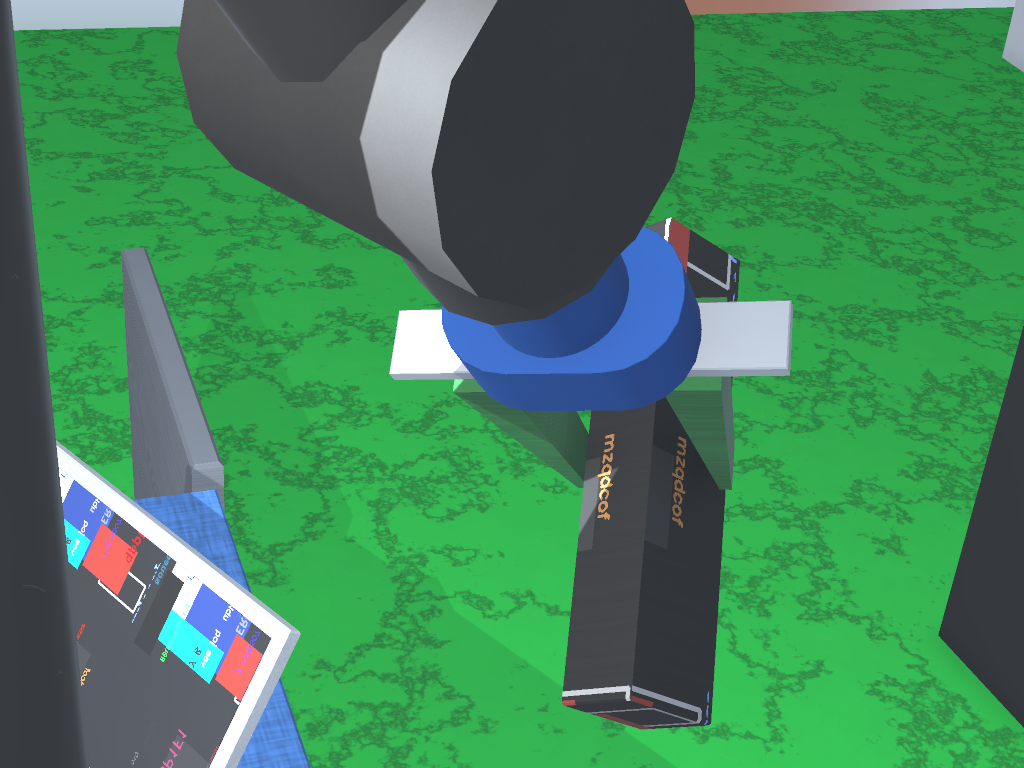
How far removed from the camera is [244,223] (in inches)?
129.06

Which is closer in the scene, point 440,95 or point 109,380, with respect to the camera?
point 440,95

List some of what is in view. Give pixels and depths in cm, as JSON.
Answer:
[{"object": "box", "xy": [649, 550], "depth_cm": 54.5}]

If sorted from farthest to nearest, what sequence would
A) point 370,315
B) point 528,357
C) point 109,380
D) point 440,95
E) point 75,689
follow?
point 370,315 → point 109,380 → point 528,357 → point 75,689 → point 440,95

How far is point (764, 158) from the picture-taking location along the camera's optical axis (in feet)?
12.79

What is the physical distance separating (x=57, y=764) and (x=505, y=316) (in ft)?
0.53

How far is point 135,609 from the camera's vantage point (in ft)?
2.60

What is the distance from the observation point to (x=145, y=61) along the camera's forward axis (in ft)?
13.75

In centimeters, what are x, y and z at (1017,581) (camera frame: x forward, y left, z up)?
(200.0, -67.5, -26.4)

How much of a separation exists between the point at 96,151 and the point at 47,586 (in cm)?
339.7

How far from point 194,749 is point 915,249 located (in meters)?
2.95

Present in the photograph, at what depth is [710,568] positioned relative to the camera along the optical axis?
22.33 inches

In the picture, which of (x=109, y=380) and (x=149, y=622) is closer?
(x=149, y=622)

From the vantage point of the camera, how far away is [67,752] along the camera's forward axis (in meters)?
0.38

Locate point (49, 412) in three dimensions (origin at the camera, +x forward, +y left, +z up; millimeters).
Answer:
(346, 107, -7)

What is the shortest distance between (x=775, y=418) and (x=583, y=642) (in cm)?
220.8

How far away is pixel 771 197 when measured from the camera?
3.66 metres

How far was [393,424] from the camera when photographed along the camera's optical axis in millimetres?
2587
